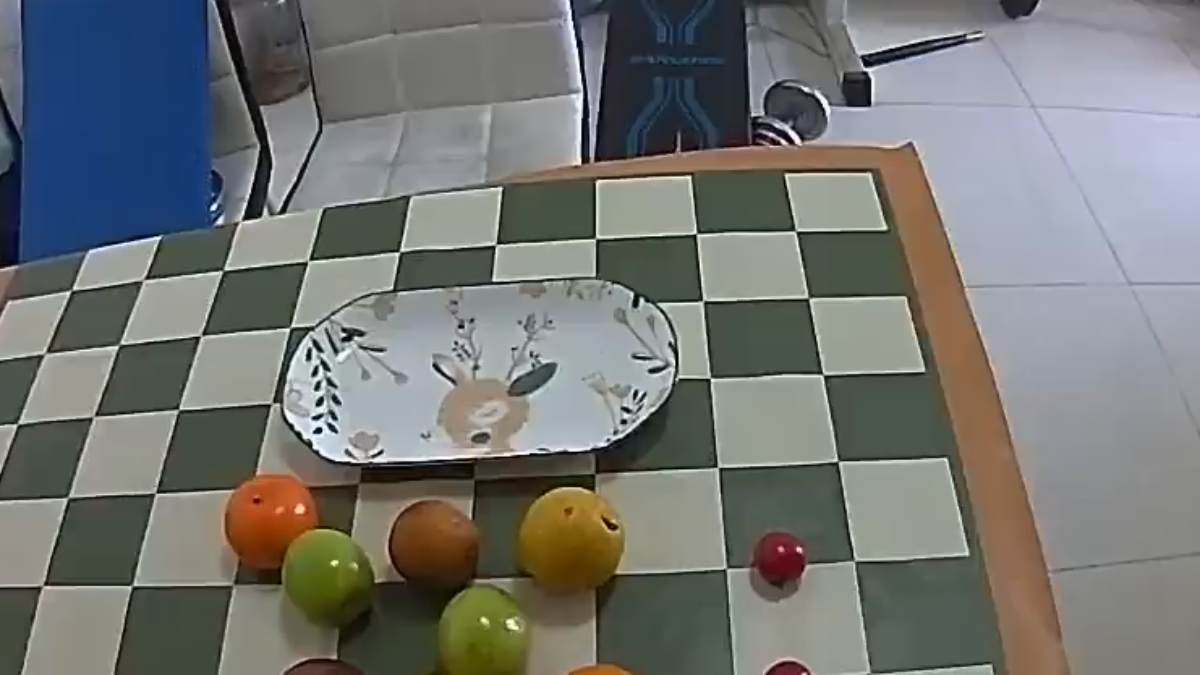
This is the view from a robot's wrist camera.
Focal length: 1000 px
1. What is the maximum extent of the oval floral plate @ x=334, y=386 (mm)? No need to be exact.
Roughly 283 mm.
